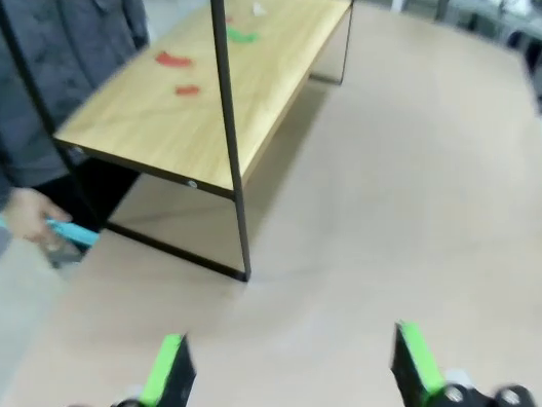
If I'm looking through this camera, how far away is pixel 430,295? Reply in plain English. From where the picture was taken, pixel 430,295 is about 39.4 centimetres away.
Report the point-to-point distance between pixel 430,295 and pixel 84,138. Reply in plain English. A string stretched from pixel 430,295 to pixel 84,138 would measure 40.4 centimetres.
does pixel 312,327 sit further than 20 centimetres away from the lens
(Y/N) Y
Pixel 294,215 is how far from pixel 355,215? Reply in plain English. The 3D distance between pixel 355,215 and pixel 294,215 comes to 7.8 centimetres.
